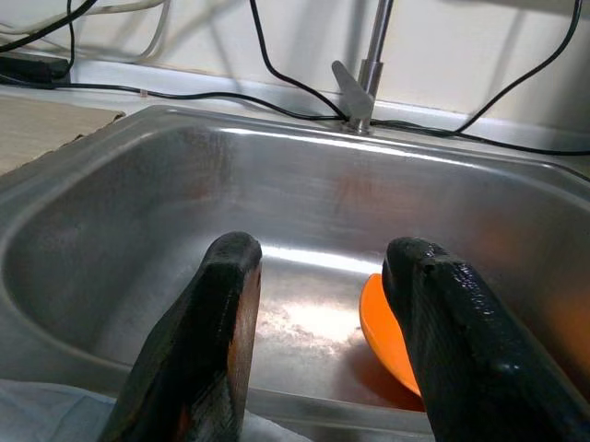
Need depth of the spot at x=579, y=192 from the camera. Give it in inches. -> It's about 16.4 inches away.
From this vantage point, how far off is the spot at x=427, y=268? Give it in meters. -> About 0.078 meters from the camera.
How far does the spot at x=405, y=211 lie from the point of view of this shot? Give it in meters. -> The spot at x=405, y=211 sits about 0.491 meters away.
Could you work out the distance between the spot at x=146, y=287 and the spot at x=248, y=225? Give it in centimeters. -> Somewhere around 15.7 centimeters.
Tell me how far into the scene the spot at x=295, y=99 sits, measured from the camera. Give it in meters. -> The camera is 0.532 meters from the spot at x=295, y=99.
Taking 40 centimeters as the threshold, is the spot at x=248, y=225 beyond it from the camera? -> Yes.
